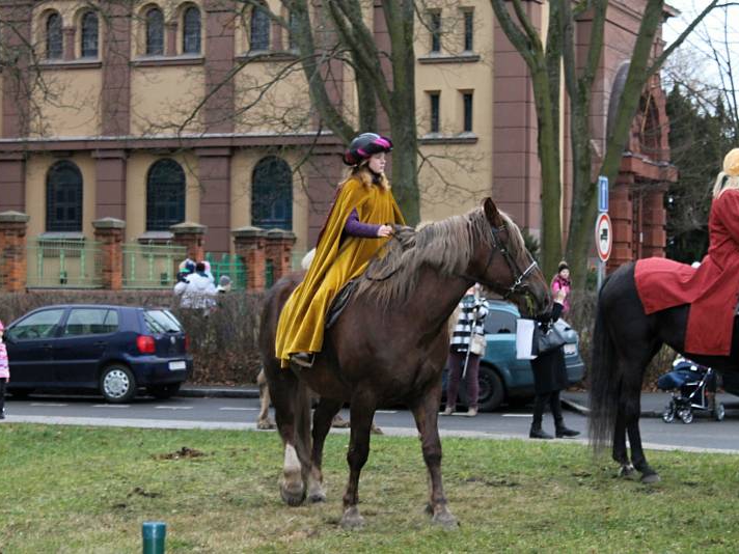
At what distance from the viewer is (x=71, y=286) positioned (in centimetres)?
4079

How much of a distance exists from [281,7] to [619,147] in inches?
652

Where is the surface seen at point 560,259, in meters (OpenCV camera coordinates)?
(3.89, -0.35, 29.87)

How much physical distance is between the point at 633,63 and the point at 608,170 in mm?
2201

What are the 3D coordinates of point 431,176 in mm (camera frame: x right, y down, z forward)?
(1934, -3137, 45984)

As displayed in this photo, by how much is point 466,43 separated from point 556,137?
53.9ft

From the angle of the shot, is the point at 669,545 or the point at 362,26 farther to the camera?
the point at 362,26

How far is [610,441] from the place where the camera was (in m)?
13.3

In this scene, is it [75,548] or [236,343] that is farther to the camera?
[236,343]

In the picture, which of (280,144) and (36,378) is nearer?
(36,378)

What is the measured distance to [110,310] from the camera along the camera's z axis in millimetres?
25828

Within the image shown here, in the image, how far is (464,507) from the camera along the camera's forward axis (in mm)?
11076

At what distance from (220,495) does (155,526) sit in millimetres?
6419

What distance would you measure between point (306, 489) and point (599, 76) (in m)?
39.6

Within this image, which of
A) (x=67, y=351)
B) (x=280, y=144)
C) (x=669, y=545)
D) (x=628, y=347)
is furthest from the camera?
(x=280, y=144)

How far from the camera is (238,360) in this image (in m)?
29.0

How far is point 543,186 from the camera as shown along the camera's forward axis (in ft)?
99.2

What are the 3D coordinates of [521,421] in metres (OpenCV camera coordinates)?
(2.16, 2.06, 20.89)

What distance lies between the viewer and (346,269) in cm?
1053

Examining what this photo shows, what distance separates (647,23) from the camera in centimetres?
2918

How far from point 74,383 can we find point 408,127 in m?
8.24

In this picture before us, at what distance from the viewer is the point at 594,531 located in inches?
392

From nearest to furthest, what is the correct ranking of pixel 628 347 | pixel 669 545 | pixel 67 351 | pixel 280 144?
pixel 669 545 < pixel 628 347 < pixel 67 351 < pixel 280 144
